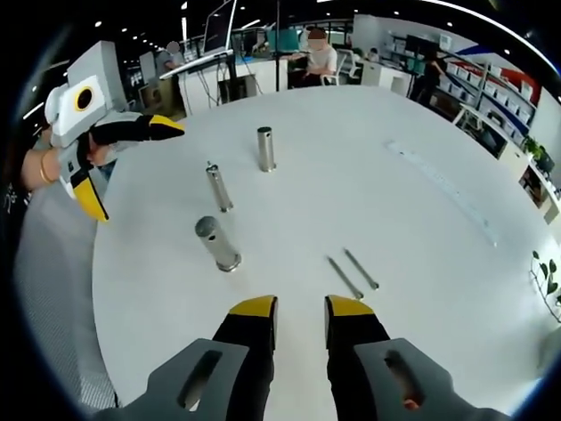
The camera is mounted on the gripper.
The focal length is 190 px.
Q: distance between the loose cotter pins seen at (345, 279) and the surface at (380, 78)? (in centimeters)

Straight-line distance, the loose cotter pins seen at (345, 279) to the surface at (380, 78): 352.0 centimeters.

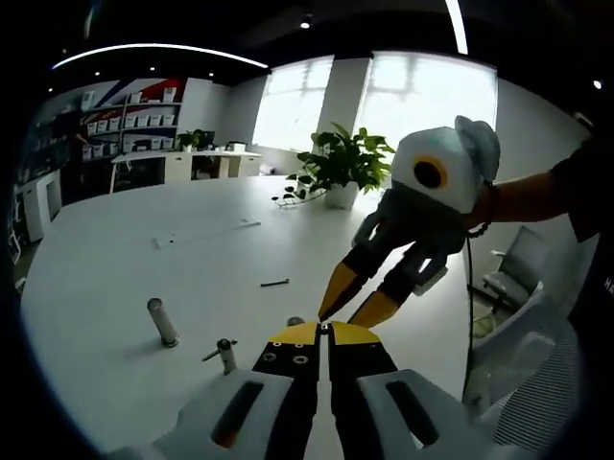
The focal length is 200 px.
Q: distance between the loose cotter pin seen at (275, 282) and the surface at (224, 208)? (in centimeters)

Straight-line distance, the loose cotter pin seen at (275, 282) to the surface at (224, 208): 39.3 centimeters.

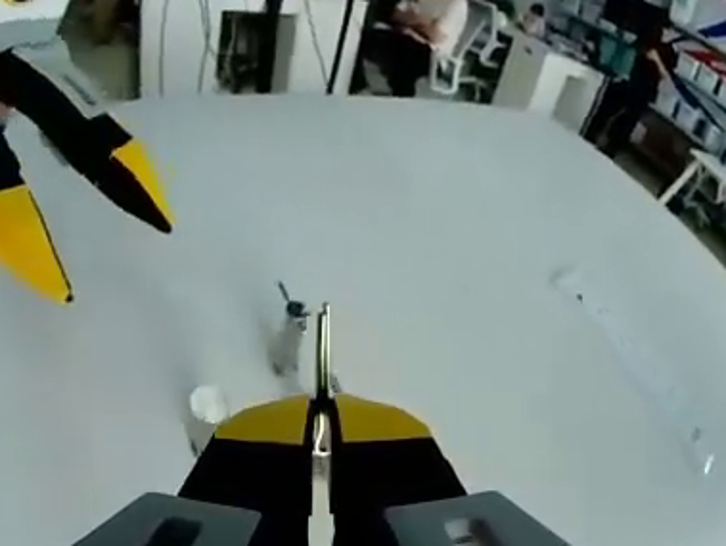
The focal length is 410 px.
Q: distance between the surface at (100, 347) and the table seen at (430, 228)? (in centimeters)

Straight-line distance, the surface at (100, 347) to the table seen at (430, 228): 32.6 centimeters.

